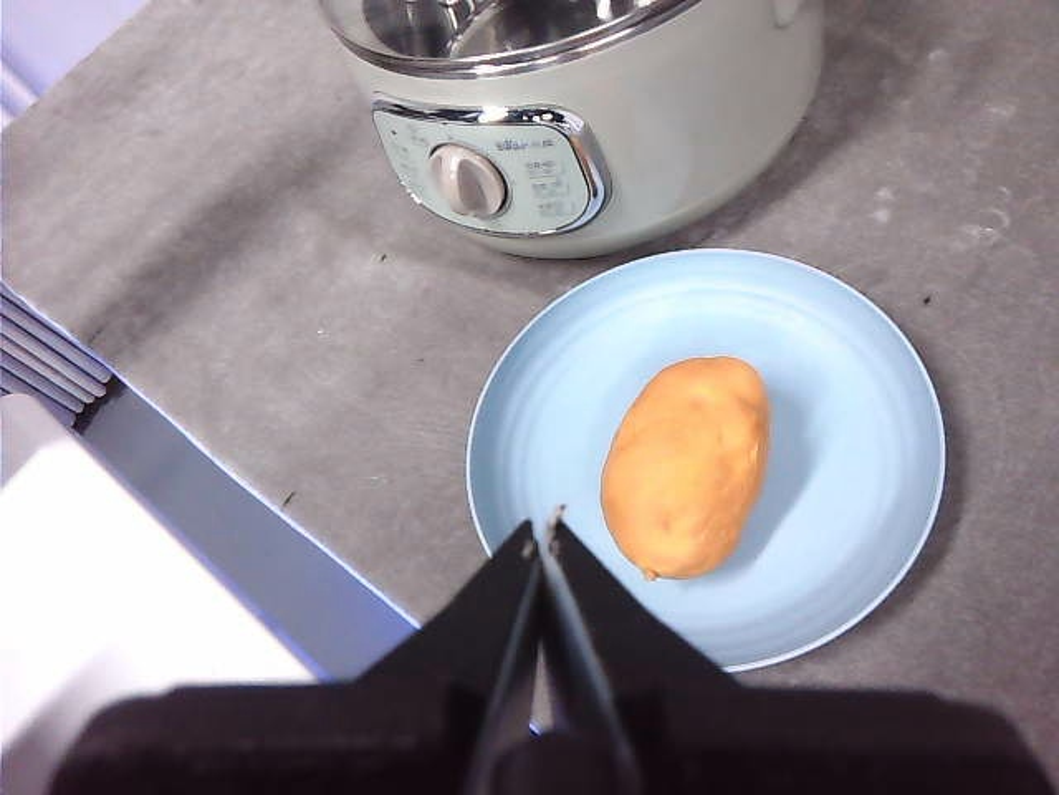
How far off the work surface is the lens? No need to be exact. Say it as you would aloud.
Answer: Thirty-two centimetres
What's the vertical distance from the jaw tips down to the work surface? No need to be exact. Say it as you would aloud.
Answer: Nineteen centimetres
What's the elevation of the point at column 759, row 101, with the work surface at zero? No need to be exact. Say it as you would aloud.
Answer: Seven centimetres
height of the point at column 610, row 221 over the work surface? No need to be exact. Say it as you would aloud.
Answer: Four centimetres
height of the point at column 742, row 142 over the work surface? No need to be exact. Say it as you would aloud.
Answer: Five centimetres
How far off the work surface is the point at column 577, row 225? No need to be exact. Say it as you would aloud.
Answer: Five centimetres
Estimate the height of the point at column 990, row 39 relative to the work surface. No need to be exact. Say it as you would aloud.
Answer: Zero centimetres
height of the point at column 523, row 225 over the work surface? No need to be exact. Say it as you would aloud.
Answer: Five centimetres
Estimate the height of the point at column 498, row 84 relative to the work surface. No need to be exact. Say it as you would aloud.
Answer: Thirteen centimetres
